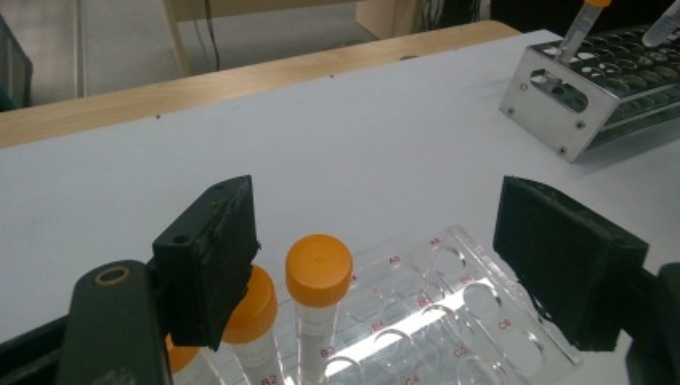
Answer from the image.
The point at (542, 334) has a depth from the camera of 14.6 centimeters.
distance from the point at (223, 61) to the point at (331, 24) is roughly 79.5 centimeters
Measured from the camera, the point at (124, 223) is 25.8 centimeters away.
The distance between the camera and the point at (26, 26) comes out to 194.6 centimeters.
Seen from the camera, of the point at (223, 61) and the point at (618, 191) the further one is the point at (223, 61).
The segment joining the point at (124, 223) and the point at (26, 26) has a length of 251.2 centimeters.
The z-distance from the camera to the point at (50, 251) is 23.9 centimeters.
